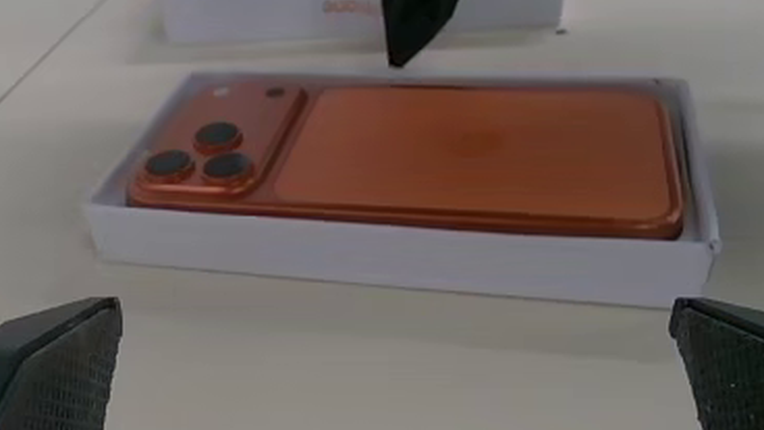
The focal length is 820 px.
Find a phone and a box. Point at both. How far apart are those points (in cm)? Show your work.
Phone: at (559, 160), depth ≈ 23.5 cm
Box: at (609, 271), depth ≈ 21.4 cm
Difference across the image ≈ 3.2 cm
Depth difference = 23.5 − 21.4 = 2.1 cm
Straight-line distance = √(difference across the image² + depth difference²) = √(3.2² + 2.1²) = 3.8 cm
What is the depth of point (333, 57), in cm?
35.7
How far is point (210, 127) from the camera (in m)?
0.262
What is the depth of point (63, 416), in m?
0.084
